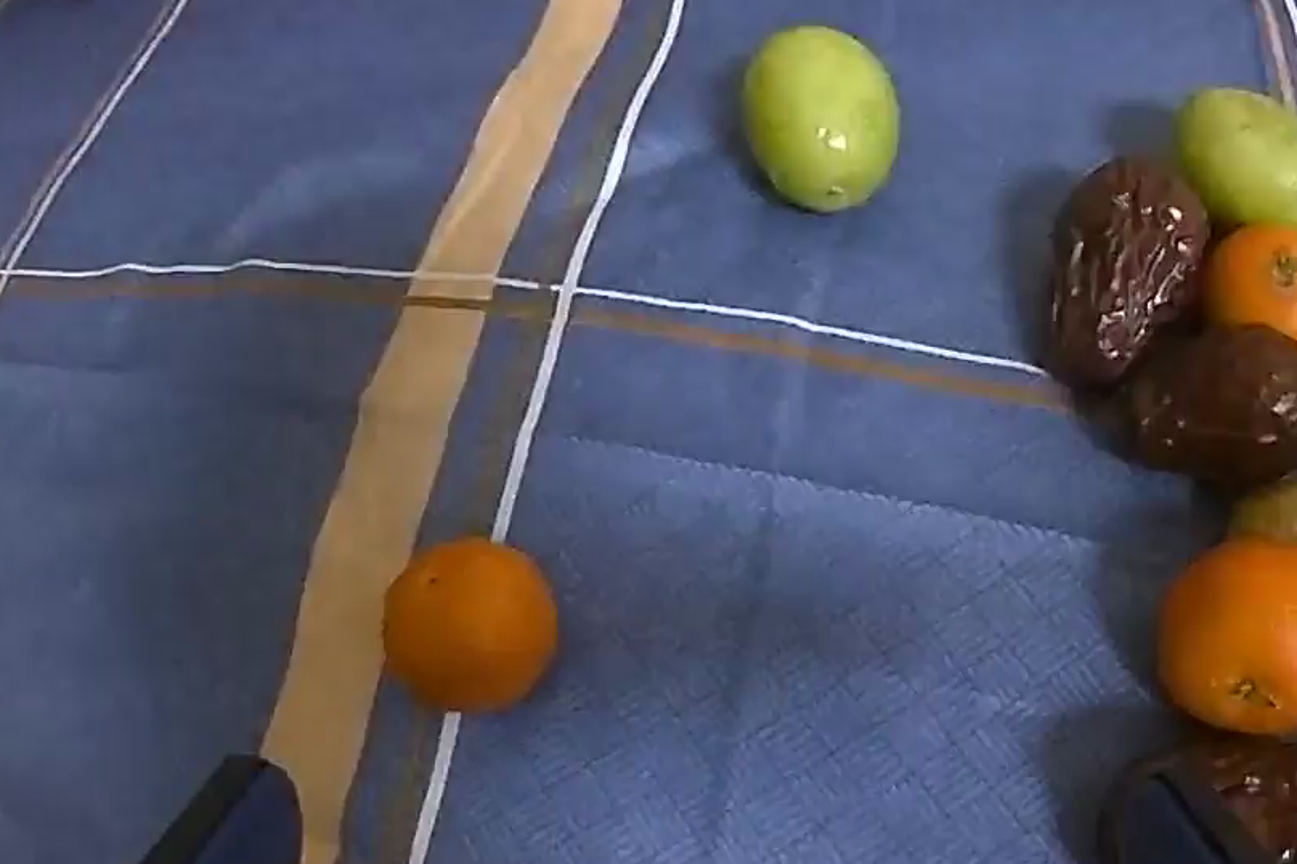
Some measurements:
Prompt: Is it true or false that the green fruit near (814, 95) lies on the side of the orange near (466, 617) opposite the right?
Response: false

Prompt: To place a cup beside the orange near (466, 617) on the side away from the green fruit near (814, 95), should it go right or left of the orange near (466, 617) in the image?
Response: left

